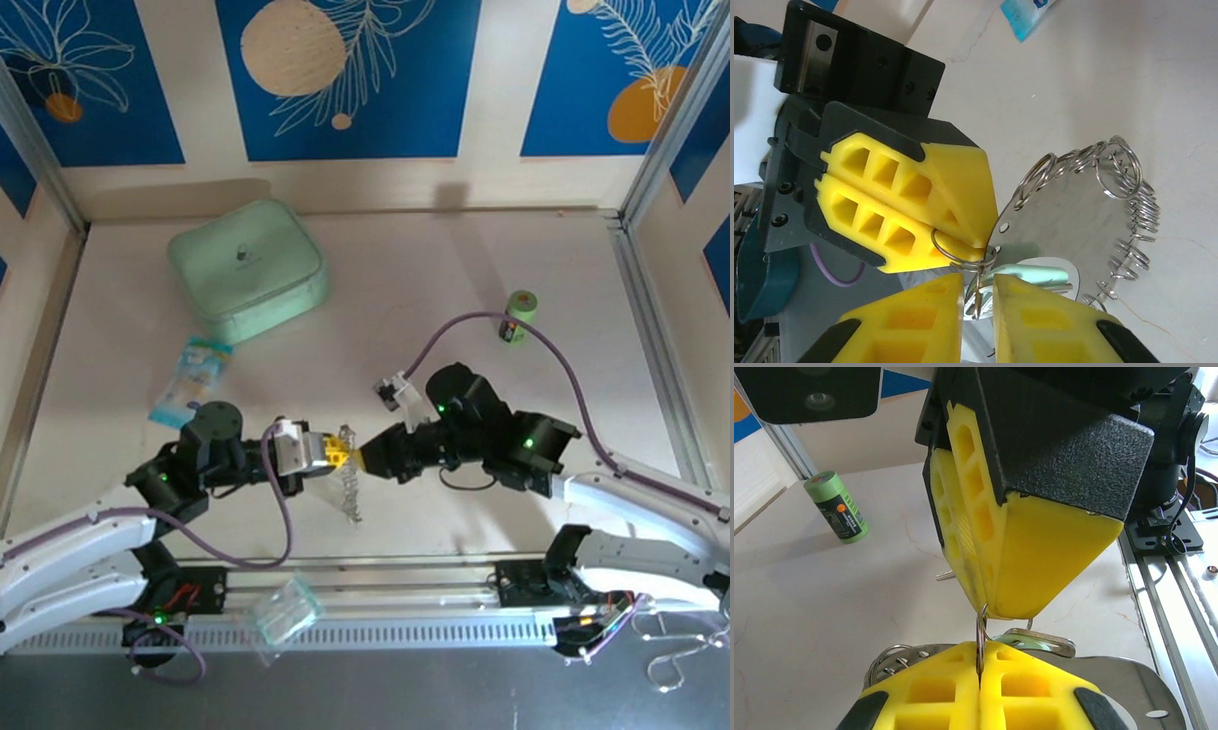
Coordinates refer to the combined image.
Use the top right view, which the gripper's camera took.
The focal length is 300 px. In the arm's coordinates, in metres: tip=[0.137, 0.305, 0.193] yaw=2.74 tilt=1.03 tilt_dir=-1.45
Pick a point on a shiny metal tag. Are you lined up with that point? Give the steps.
Shiny metal tag: pixel (1067, 204)
Where the gripper would land if it went straight down: (987, 287)
Error right in the picture ≈ 0.016 m
Error up in the picture ≈ 0.033 m
Picture right, in the arm's axes = (cos(yaw), sin(yaw)) = (cos(2.74), sin(2.74)) = (-0.920, 0.391)
Picture up, in the arm's axes = (-sin(yaw), cos(yaw)) = (-0.391, -0.920)
Move = error right × picture right + error up × picture up = 0.016 × (-0.920, 0.391) + 0.033 × (-0.391, -0.920) = (-0.028, -0.024) m
Goal = tip + move = (0.137, 0.305) + (-0.028, -0.024) = (0.109, 0.281) m
Distance to move = √((-0.028)² + (-0.024)²) = 0.037 m
Lined up (within 0.02 m)? 0.037 ≥ 0.02, so no
